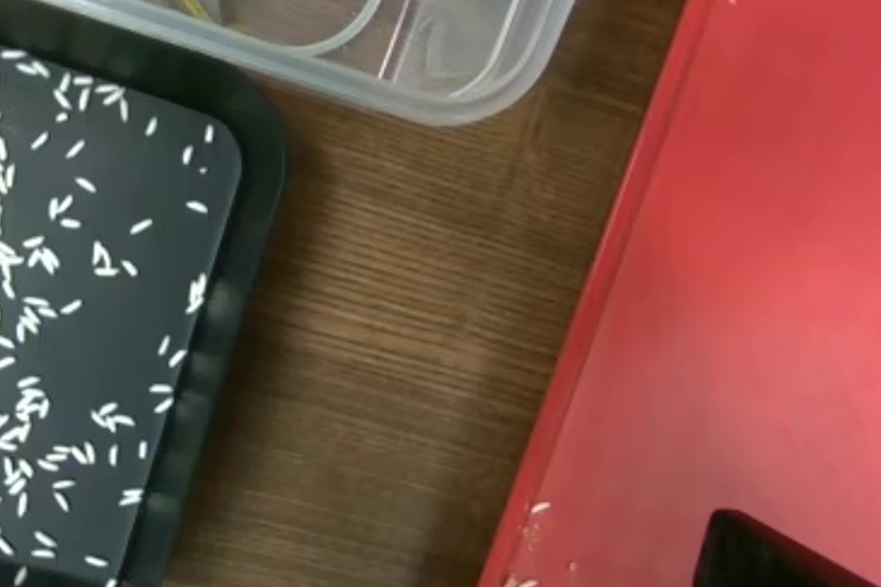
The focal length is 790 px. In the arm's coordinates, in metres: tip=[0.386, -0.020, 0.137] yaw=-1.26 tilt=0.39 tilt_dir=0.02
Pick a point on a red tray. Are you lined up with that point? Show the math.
Red tray: pixel (814, 380)
Going straight down, the gripper lands at: (266, 343)
Offset right in the image ≈ 0.184 m
Offset up in the image ≈ -0.015 m
Image right, in the arm's axes = (cos(yaw), sin(yaw)) = (cos(-1.26), sin(-1.26)) = (0.306, -0.952)
Image up, in the arm's axes = (-sin(yaw), cos(yaw)) = (0.952, 0.306)
Move = offset right * image right + offset up * image up = 0.184 * (0.306, -0.952) + (-0.015) * (0.952, 0.306) = (0.042, -0.180) m
New position = tip + move = (0.386, -0.020) + (0.042, -0.180) = (0.428, -0.200) m
Distance to move = sqrt(0.042^2 + (-0.180)^2) = 0.185 m
Lined up (within 0.02 m)? 0.185 >= 0.02, so no
